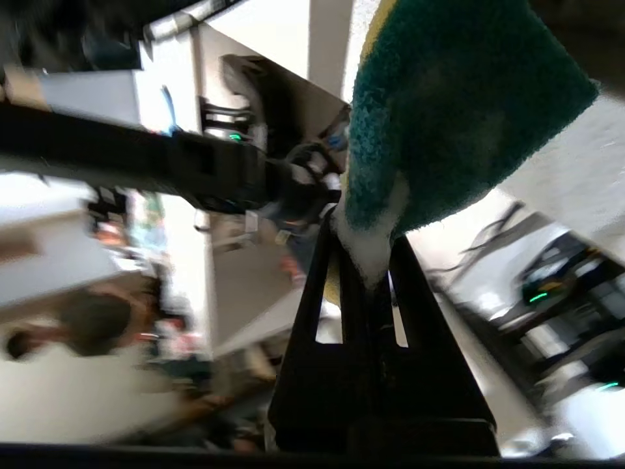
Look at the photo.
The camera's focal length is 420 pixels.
From where the picture was taken, the spot at pixel 180,333 is about 1719 mm away.
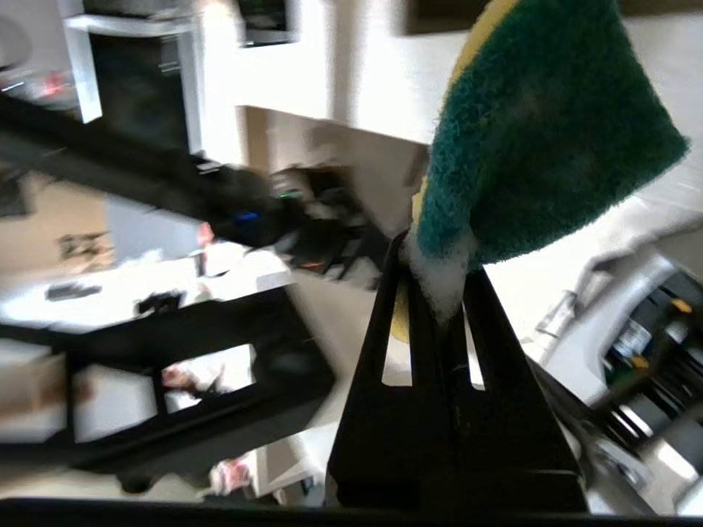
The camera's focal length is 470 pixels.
From where the picture was taken, the spot at pixel 240,52 is about 969 mm away.
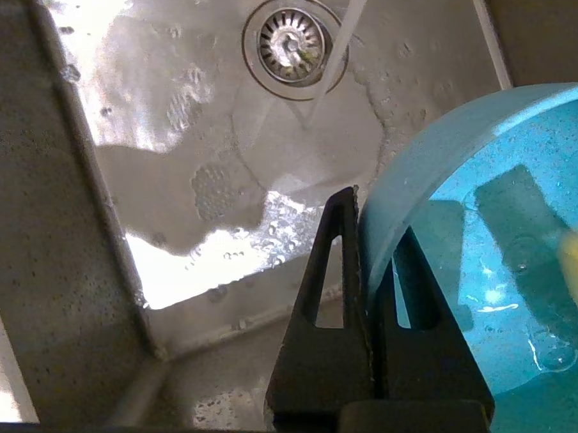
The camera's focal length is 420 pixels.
From where the picture was taken, the spot at pixel 13,159 is about 283 mm away.
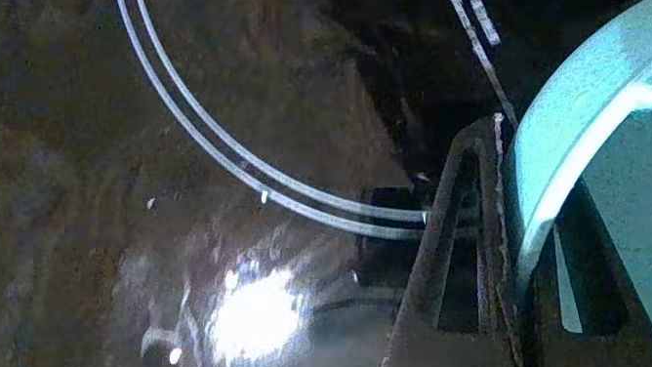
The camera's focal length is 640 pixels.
From where the picture was taken, the spot at pixel 197,176 is about 220 mm away.
